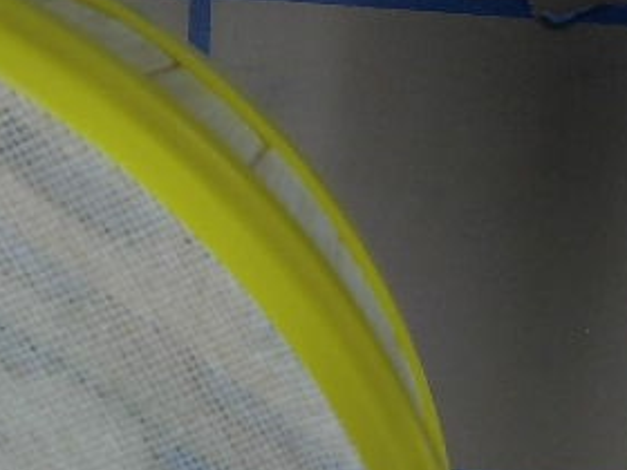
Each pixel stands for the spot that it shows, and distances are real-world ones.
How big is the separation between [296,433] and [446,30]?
14.41 inches

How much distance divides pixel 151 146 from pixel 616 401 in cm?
45.1

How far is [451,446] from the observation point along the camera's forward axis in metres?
0.528

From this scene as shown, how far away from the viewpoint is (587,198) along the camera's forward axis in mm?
501

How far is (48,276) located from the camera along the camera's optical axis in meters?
0.156

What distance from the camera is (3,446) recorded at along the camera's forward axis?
0.169 metres

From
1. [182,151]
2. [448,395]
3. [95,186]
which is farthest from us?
[448,395]

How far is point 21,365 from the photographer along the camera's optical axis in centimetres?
16.3

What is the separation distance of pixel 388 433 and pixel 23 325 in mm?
67

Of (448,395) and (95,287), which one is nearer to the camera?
(95,287)

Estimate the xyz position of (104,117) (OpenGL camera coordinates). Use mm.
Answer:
(-22, 12, -113)

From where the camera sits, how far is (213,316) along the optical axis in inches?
5.91

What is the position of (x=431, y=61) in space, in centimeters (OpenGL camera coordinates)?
(5.5, 8.1, -49.3)

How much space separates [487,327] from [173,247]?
386 millimetres

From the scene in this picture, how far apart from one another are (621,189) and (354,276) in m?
0.403

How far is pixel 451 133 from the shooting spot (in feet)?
1.637

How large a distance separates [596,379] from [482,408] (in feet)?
0.196

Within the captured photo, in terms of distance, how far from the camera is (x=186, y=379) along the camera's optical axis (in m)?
0.156

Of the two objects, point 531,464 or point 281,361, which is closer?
point 281,361

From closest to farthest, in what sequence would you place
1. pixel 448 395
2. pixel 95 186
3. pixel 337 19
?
1. pixel 95 186
2. pixel 337 19
3. pixel 448 395

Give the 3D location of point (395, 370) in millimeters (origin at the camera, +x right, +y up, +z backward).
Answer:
(10, -16, -122)

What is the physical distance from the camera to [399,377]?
12.2 cm

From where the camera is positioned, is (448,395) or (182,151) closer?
(182,151)
